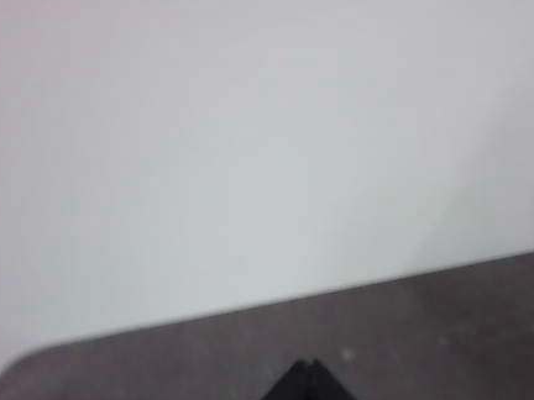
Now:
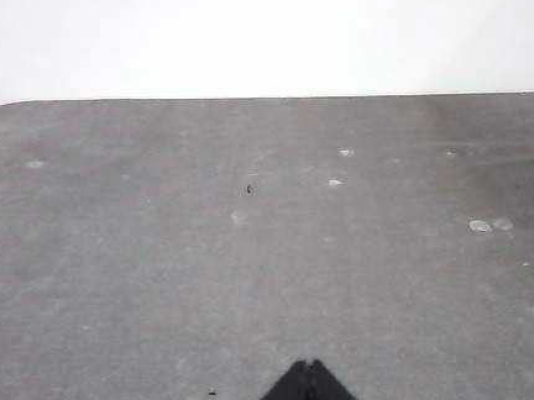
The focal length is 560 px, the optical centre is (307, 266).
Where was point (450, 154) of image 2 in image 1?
[444, 343]
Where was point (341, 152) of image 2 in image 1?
[343, 356]
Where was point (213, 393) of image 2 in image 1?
out of view
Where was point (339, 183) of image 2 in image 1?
hidden
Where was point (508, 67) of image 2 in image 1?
[479, 240]
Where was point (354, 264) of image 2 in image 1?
out of view
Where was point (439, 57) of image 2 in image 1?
[415, 243]
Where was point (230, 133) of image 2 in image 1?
[239, 351]
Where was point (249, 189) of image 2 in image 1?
out of view
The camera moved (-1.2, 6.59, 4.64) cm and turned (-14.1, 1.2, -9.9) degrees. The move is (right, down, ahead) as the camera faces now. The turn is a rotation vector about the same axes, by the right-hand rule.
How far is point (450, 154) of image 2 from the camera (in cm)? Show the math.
In image 1: (444, 343)
Lens distortion: small
With the camera's turn undone = (444, 343) rotated by (14.1, -1.2, 9.9) degrees = (427, 226)
Disparity in y = 226 - 154 = 72 px
Pixels from centre = 226 - 266 = -40 px
Depth = (focal length * move down - pixels from centre * move ahead) / disparity = (560 * 6.59 - (-40) * 4.64) / 72 = (3690.4 - (-185.6)) / 72 = 3876 / 72 = 53.8 cm
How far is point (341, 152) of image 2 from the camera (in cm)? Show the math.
In image 1: (343, 356)
Lens distortion: small
With the camera's turn undone = (343, 356) rotated by (14.1, -1.2, 9.9) degrees = (327, 222)
Disparity in y = 222 - 152 = 70 px
Pixels from centre = 222 - 266 = -44 px
Depth = (focal length * move down - pixels from centre * move ahead) / disparity = (560 * 6.59 - (-44) * 4.64) / 70 = (3690.4 - (-204.16)) / 70 = 3894.56 / 70 = 55.6 cm
